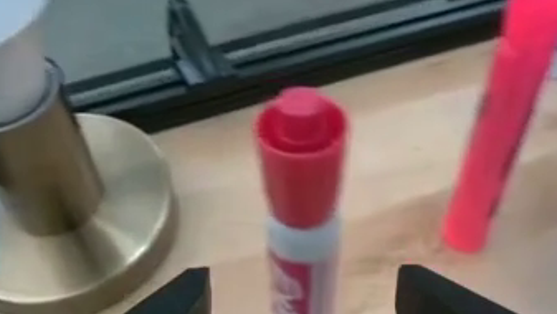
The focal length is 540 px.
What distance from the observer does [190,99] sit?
277 millimetres

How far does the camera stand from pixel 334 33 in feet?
1.012

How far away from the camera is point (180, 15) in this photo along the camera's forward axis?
293 mm

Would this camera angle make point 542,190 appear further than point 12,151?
Yes

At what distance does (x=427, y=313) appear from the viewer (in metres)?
0.090

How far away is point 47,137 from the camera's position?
17.5 cm

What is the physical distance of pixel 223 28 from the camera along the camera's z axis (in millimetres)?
2047

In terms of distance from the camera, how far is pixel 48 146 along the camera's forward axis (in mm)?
178

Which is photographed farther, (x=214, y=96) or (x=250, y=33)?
(x=250, y=33)

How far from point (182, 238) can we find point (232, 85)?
91 mm

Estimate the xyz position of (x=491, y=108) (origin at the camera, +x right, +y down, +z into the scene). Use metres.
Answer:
(0.067, -0.015, 0.173)

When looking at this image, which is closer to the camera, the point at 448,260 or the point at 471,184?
the point at 471,184

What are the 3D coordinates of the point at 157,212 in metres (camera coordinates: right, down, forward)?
(-0.049, 0.023, 0.215)

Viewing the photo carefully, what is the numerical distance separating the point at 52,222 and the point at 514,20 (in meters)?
0.170

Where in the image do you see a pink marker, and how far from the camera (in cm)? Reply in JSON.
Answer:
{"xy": [501, 95], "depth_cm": 16.9}

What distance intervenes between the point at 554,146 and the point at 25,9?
23.6 cm

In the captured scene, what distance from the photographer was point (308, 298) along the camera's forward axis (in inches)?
5.05

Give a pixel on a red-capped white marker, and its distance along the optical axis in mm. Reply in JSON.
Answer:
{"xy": [296, 255], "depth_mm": 117}

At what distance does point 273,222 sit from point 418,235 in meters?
0.129
